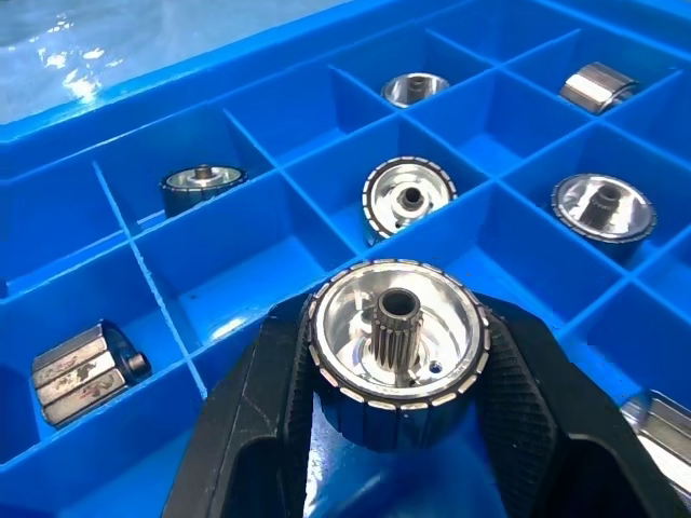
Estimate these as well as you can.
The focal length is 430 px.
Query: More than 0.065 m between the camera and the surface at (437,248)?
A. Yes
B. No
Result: A. Yes
